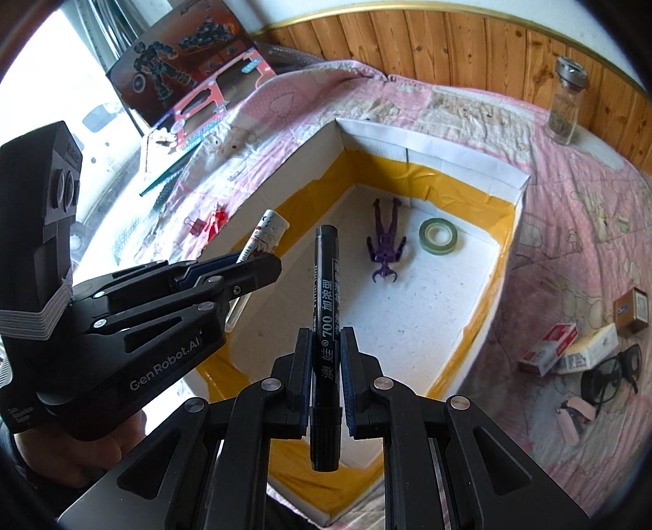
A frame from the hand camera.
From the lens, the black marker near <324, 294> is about 5.0 in away.
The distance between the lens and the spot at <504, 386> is 7.4 in.
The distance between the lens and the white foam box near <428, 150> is 8.5 in.
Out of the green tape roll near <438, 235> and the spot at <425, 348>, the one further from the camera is the green tape roll near <438, 235>.
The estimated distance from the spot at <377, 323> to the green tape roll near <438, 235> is 5.1 in.
